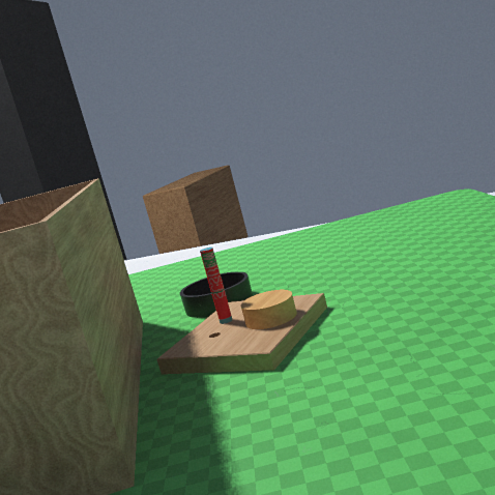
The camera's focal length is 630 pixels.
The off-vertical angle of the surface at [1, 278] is 0 deg.
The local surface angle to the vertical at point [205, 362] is 0 deg.
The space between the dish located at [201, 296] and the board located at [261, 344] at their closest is 9 millimetres.
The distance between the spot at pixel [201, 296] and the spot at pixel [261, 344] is 109 millimetres.
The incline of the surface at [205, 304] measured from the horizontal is 89 deg.
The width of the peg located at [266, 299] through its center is 31 millimetres.
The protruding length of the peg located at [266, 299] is 12 millimetres.
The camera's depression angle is 12 deg.
